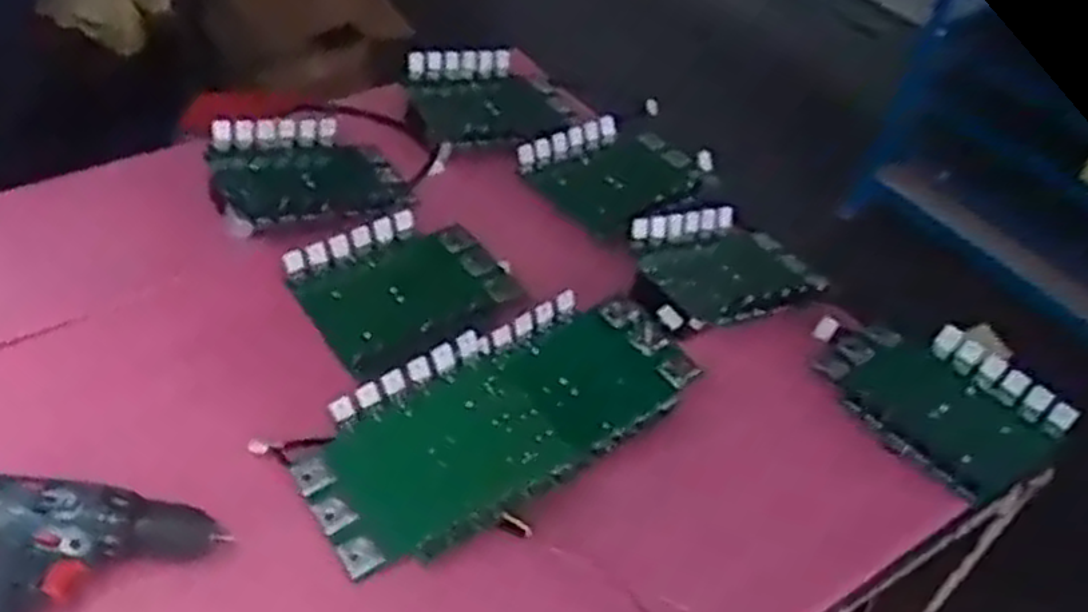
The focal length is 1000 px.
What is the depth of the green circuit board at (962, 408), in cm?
90.4
